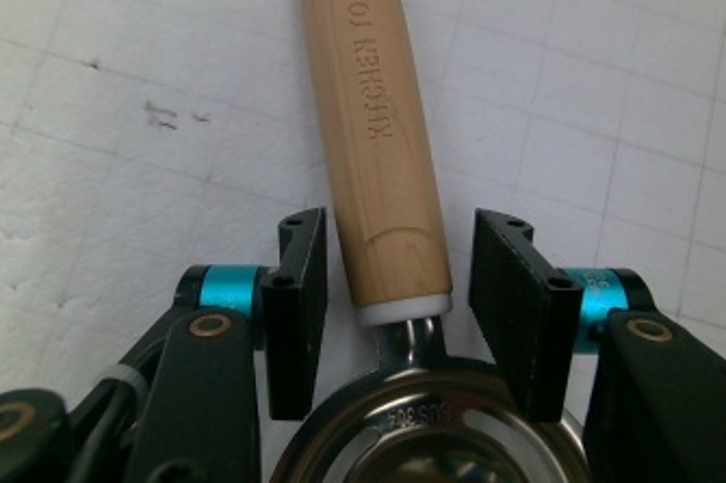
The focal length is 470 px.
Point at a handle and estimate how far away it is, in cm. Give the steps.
Position in the image: (363, 68)
Endpoints: (326, 147), (426, 130)
Apparent span = √((426 − 326)² + (147 − 130)²) = 101 px
Real span ≈ 2.1 cm
Depth = focal length × real span ÷ apparent span = 470 × 2.1 ÷ 101 = 9.8 cm
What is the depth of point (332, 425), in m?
0.095
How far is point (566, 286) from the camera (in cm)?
6.9
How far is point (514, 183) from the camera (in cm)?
11.7
